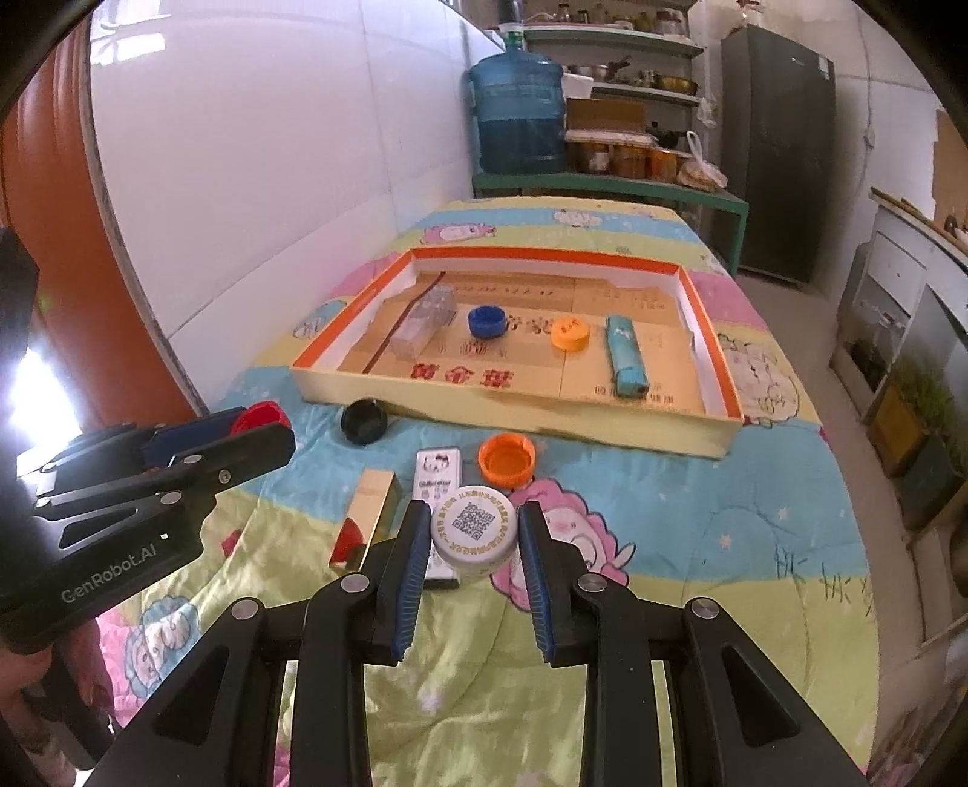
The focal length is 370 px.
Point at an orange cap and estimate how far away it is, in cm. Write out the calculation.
Pixel: (507, 459)
Opposite edges: (477, 461), (535, 461)
Size in the image = 535 - 477 = 58 px
Actual size ≈ 3.2 cm
Distance from the camera = focal length * actual size / size in the image = 370 * 3.2 / 58 = 20.4 cm
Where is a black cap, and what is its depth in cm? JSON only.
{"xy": [363, 419], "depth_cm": 23.1}
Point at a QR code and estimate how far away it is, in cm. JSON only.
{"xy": [474, 530], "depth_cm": 11.7}
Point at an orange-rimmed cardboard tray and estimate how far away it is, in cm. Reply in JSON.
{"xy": [515, 418], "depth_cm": 21.7}
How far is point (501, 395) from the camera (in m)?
0.207
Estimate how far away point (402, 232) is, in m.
0.585
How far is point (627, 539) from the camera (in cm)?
16.8
